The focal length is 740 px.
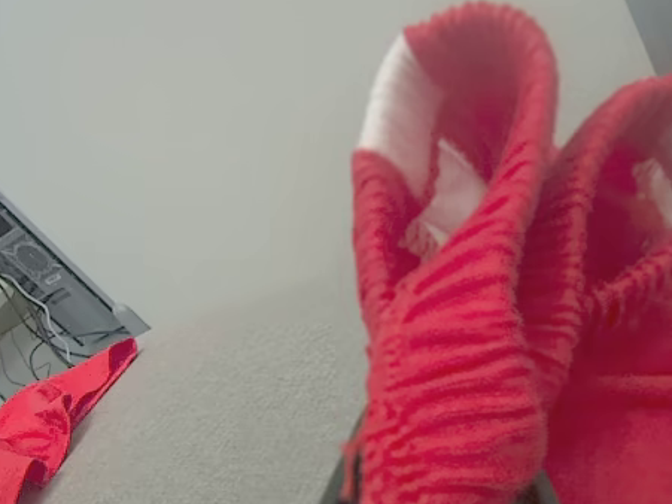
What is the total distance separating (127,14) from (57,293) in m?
1.017

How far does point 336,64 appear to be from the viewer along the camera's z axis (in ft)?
2.318

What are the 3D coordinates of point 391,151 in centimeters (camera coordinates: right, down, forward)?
(0.8, -1.4, 10.3)

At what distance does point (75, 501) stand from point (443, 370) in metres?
0.401

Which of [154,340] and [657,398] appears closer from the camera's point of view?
[657,398]

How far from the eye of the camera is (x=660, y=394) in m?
0.110

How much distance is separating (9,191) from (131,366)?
0.667m

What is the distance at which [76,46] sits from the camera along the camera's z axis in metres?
0.858

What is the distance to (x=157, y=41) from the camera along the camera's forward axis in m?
0.794

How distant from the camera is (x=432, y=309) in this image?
0.083 metres

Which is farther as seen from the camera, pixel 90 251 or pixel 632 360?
pixel 90 251

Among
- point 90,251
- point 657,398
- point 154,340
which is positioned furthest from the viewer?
point 90,251

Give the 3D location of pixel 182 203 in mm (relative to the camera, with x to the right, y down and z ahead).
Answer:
(-193, -59, 969)

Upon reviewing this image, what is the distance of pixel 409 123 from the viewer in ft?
0.336

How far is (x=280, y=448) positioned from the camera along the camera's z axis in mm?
334

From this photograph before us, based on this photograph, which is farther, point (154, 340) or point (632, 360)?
point (154, 340)

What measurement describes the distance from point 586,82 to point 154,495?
45.3 cm

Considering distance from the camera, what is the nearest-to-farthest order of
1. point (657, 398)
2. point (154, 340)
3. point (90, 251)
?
point (657, 398), point (154, 340), point (90, 251)

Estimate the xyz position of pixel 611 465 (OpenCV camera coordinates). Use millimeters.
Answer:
(42, 33, 107)

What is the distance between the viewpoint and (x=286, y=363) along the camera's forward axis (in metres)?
0.408

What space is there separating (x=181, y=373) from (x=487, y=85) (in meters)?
0.422

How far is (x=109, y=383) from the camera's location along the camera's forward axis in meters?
0.569

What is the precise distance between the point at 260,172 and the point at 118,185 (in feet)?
0.813
